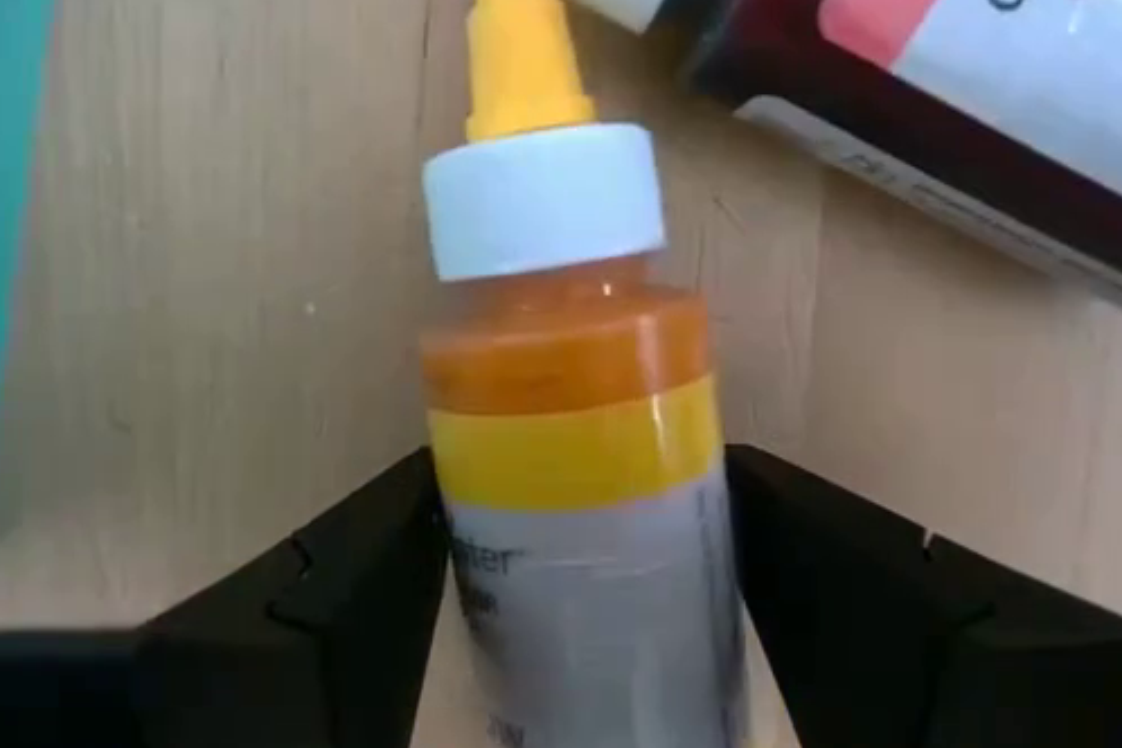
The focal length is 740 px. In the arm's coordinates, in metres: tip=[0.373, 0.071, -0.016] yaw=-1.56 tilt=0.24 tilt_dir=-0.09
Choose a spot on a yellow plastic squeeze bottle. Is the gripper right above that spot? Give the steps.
Yellow plastic squeeze bottle: at (568, 363)
Going straight down, the gripper lands at: (596, 475)
Error right in the image ≈ -0.007 m
Error up in the image ≈ 0.021 m
Image right, in the arm's axes = (cos(yaw), sin(yaw)) = (cos(-1.56), sin(-1.56)) = (0.011, -1.000)
Image up, in the arm's axes = (-sin(yaw), cos(yaw)) = (1.000, 0.011)
Move = error right × image right + error up × image up = -0.007 × (0.011, -1.000) + 0.021 × (1.000, 0.011) = (0.021, 0.007) m
New position = tip + move = (0.373, 0.071) + (0.021, 0.007) = (0.394, 0.078) m
Distance to move = √(0.021² + 0.007²) = 0.022 m
Lined up (within 0.02 m)? 0.022 ≥ 0.02, so no
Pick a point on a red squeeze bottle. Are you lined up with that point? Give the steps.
Red squeeze bottle: at (1014, 82)
Going straight down, the gripper lands at: (596, 475)
Error right in the image ≈ 0.038 m
Error up in the image ≈ 0.049 m
Image right, in the arm's axes = (cos(yaw), sin(yaw)) = (cos(-1.56), sin(-1.56)) = (0.011, -1.000)
Image up, in the arm's axes = (-sin(yaw), cos(yaw)) = (1.000, 0.011)
Move = error right × image right + error up × image up = 0.038 × (0.011, -1.000) + 0.049 × (1.000, 0.011) = (0.049, -0.037) m
New position = tip + move = (0.373, 0.071) + (0.049, -0.037) = (0.422, 0.034) m
Distance to move = √(0.049² + (-0.037)²) = 0.061 m
Lined up (within 0.02 m)? 0.061 ≥ 0.02, so no
